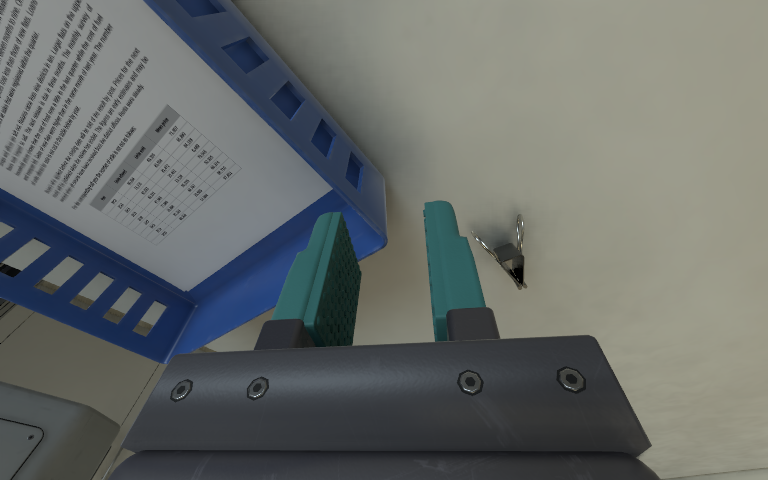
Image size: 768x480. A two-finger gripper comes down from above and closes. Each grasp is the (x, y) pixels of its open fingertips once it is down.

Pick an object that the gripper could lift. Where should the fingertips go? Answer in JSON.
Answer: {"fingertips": [[504, 210], [513, 281]]}

